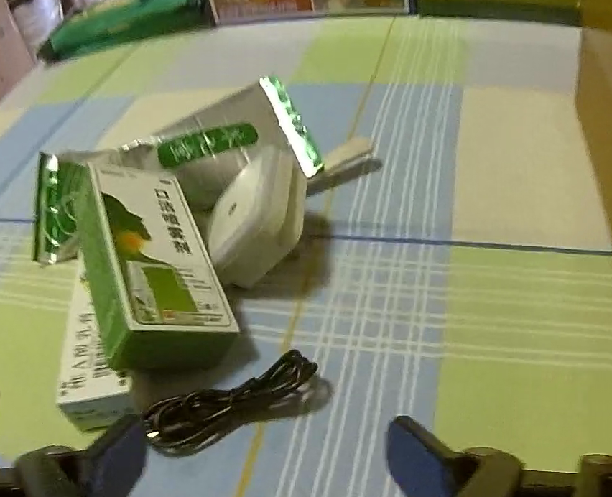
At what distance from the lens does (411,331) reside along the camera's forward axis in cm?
25.6

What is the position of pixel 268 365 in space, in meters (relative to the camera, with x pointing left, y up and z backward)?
(0.018, -0.056, -0.254)

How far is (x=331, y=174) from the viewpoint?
344 millimetres

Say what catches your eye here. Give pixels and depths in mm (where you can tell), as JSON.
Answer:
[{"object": "green box", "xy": [152, 267], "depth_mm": 245}, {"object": "white box", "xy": [91, 375], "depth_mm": 229}, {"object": "silver-green leaf pouch", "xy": [55, 210], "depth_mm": 343}, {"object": "coiled black cable", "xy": [238, 400]}]

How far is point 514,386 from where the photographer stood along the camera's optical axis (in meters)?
0.225

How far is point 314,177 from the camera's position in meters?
0.328

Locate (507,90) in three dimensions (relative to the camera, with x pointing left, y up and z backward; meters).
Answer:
(-0.159, 0.126, -0.393)

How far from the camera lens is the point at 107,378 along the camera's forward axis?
0.226m

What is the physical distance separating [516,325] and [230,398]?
0.462ft

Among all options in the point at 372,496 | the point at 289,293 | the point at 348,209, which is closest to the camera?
the point at 372,496

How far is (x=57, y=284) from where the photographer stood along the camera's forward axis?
317 millimetres

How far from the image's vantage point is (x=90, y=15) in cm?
56.2

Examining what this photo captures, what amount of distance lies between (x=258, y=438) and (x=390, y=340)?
78 millimetres

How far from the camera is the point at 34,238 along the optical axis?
1.086ft

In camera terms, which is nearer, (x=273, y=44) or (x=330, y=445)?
(x=330, y=445)

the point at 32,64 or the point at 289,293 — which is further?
the point at 32,64

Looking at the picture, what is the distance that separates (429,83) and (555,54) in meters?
0.135

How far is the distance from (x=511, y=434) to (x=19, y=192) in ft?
1.306
